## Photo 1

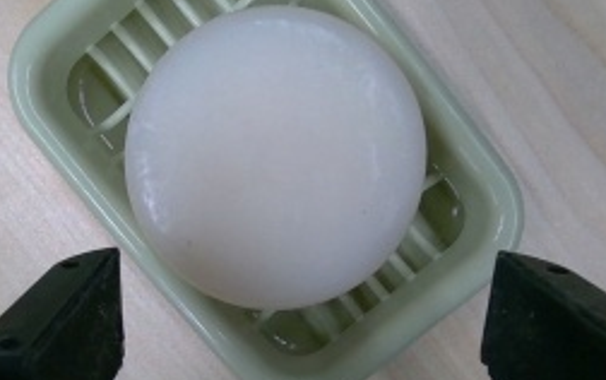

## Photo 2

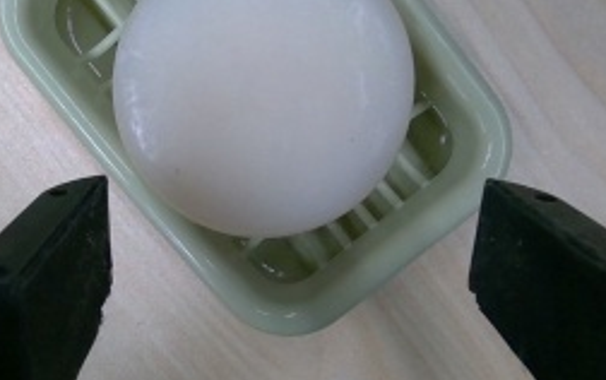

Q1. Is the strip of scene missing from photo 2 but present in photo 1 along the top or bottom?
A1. Top

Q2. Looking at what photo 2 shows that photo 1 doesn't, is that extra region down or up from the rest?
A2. Down

